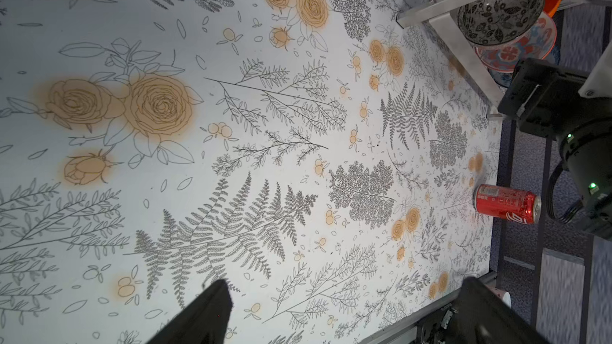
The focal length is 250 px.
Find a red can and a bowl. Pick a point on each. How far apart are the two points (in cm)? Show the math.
Red can: pixel (511, 204), depth ≈ 51.1 cm
Bowl: pixel (494, 19), depth ≈ 41.1 cm
Gap in the image plane ≈ 32.4 cm
Depth gap = 51.1 - 41.1 = 10.0 cm
Straight-line distance = √(gap in the image plane² + depth gap²) = √(32.4² + 10.0²) = 33.9 cm
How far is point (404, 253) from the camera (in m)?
0.402
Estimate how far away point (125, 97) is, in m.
0.169
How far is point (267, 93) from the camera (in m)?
0.237
